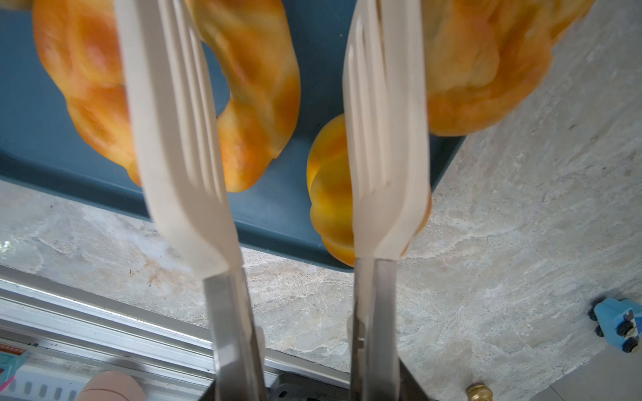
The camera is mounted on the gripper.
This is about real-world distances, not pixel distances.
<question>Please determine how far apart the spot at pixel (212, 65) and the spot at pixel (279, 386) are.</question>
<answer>About 25.7 cm</answer>
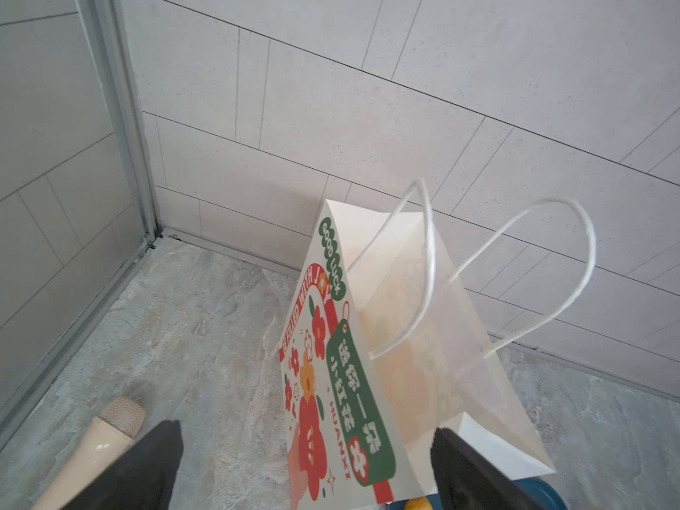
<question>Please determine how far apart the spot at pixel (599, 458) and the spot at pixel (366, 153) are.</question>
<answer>About 60.0 cm</answer>
